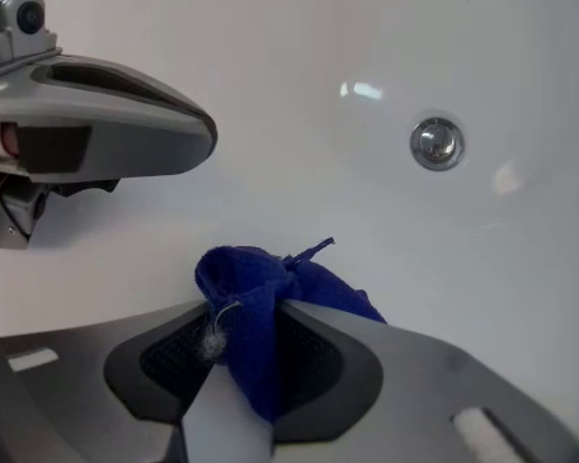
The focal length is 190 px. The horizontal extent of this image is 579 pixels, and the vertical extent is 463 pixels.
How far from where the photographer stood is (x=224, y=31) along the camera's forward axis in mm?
162

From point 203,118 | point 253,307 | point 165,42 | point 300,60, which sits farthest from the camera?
point 300,60

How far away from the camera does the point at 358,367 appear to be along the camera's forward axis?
0.06m

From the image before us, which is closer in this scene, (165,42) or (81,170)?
(81,170)

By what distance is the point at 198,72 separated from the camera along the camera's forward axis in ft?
0.55

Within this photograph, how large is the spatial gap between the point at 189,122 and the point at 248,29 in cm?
26.8

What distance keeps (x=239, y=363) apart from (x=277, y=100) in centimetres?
27.6

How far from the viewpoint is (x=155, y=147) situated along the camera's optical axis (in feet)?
0.17

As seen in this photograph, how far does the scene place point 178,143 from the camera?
5.7cm

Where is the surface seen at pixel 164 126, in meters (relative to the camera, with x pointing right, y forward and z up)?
(-0.040, 0.048, 0.034)

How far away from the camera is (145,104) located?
0.04 m

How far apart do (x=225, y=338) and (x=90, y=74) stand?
0.502 feet

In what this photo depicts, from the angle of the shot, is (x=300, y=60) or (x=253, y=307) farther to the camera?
(x=300, y=60)

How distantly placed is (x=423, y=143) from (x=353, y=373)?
0.923ft

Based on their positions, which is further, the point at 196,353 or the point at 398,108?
the point at 398,108

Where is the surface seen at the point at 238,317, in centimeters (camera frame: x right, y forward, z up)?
(-2.4, 8.8, -4.3)

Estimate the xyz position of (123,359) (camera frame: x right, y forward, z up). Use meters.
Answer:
(-0.049, 0.041, -0.043)

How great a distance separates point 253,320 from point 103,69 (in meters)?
0.15

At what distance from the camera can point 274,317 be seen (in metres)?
0.10

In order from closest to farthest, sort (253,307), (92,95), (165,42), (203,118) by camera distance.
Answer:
(92,95)
(203,118)
(253,307)
(165,42)

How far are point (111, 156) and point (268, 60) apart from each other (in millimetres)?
270

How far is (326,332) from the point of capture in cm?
7.4

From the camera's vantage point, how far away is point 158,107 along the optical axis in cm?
4.8
